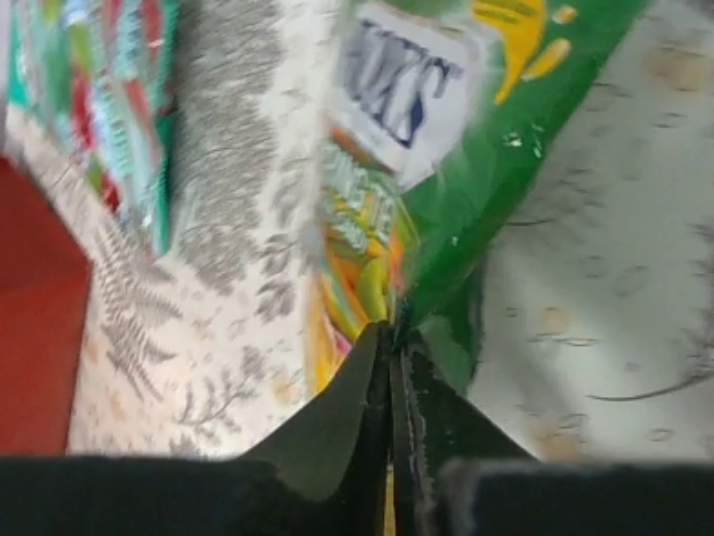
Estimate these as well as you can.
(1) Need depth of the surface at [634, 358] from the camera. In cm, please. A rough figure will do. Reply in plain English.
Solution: The surface at [634, 358] sits 19 cm from the camera.
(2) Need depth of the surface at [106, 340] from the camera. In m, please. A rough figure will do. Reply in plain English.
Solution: Along the camera's viewing axis, the surface at [106, 340] is 0.46 m out.
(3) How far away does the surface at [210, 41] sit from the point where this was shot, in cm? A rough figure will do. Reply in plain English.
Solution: The surface at [210, 41] lies at roughly 30 cm from the camera.
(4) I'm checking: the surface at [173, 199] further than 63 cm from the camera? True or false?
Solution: false
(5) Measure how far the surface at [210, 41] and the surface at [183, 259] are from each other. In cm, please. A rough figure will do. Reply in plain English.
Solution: The surface at [210, 41] and the surface at [183, 259] sit about 11 cm from each other.
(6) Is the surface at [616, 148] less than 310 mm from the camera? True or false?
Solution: true
